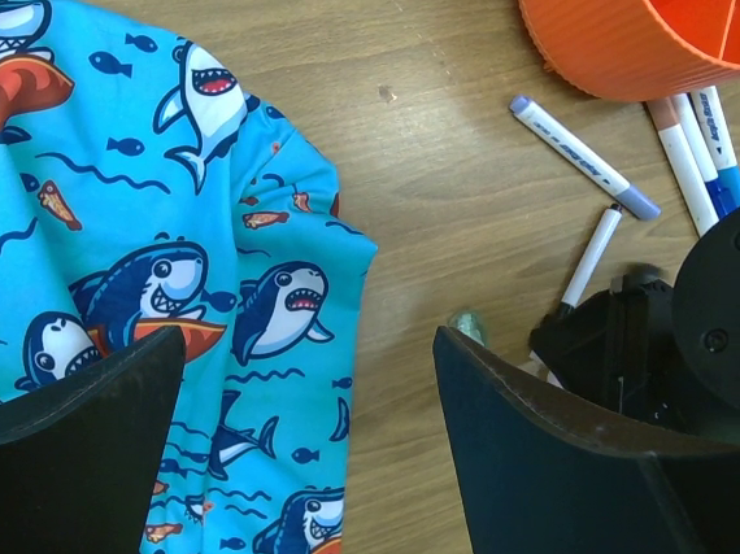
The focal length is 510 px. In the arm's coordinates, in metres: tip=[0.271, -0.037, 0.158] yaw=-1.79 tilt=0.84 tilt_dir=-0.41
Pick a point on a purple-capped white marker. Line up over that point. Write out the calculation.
Purple-capped white marker: at (583, 157)
Spot straight below the gripper: (269, 295)
Gap right in the picture: about 0.193 m
Gap up in the picture: about 0.079 m
Picture right, in the arm's axes = (cos(yaw), sin(yaw)) = (cos(-1.79), sin(-1.79)) = (-0.217, -0.976)
Picture up, in the arm's axes = (-sin(yaw), cos(yaw)) = (0.976, -0.217)
Move = gap right * picture right + gap up * picture up = 0.193 * (-0.217, -0.976) + 0.079 * (0.976, -0.217) = (0.035, -0.206) m
Goal = tip + move = (0.271, -0.037) + (0.035, -0.206) = (0.306, -0.243) m
Length of the move = sqrt(0.035^2 + (-0.206)^2) = 0.209 m
Already lined up (within 0.02 m)? 0.209 >= 0.02, so no
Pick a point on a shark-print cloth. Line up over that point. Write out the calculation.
Shark-print cloth: at (105, 280)
Spot straight below the gripper: (269, 295)
Gap right in the picture: about -0.077 m
Gap up in the picture: about 0.011 m
Picture right, in the arm's axes = (cos(yaw), sin(yaw)) = (cos(-1.79), sin(-1.79)) = (-0.217, -0.976)
Picture up, in the arm's axes = (-sin(yaw), cos(yaw)) = (0.976, -0.217)
Move = gap right * picture right + gap up * picture up = -0.077 * (-0.217, -0.976) + 0.011 * (0.976, -0.217) = (0.027, 0.073) m
Goal = tip + move = (0.271, -0.037) + (0.027, 0.073) = (0.298, 0.036) m
Length of the move = sqrt(0.027^2 + 0.073^2) = 0.078 m
Already lined up (within 0.02 m)? 0.078 >= 0.02, so no
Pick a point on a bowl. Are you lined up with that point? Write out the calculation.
Bowl: at (638, 21)
Spot straight below the gripper: (269, 295)
Gap right in the picture: about 0.159 m
Gap up in the picture: about 0.125 m
Picture right, in the arm's axes = (cos(yaw), sin(yaw)) = (cos(-1.79), sin(-1.79)) = (-0.217, -0.976)
Picture up, in the arm's axes = (-sin(yaw), cos(yaw)) = (0.976, -0.217)
Move = gap right * picture right + gap up * picture up = 0.159 * (-0.217, -0.976) + 0.125 * (0.976, -0.217) = (0.087, -0.182) m
Goal = tip + move = (0.271, -0.037) + (0.087, -0.182) = (0.358, -0.219) m
Length of the move = sqrt(0.087^2 + (-0.182)^2) = 0.202 m
Lined up (within 0.02 m)? 0.202 >= 0.02, so no
